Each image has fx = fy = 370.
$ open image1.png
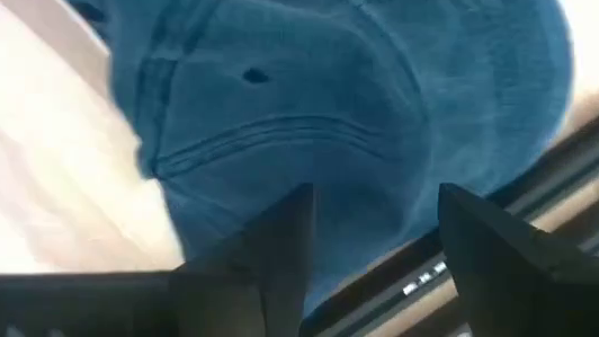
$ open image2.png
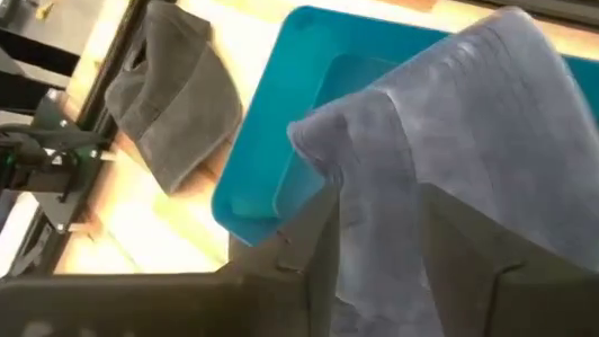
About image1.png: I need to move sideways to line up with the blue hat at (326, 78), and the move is 1.8 cm left.
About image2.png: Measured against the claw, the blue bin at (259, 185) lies left.
